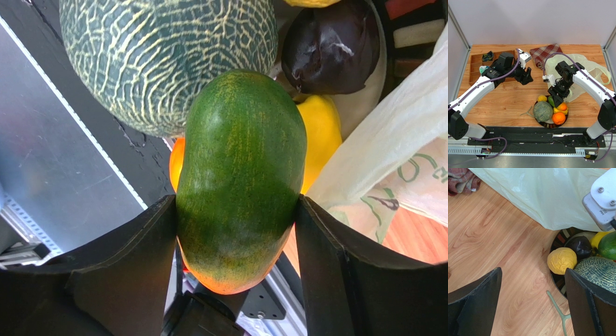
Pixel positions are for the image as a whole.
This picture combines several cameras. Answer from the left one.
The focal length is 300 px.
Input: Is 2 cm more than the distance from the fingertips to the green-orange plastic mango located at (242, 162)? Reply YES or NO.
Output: NO.
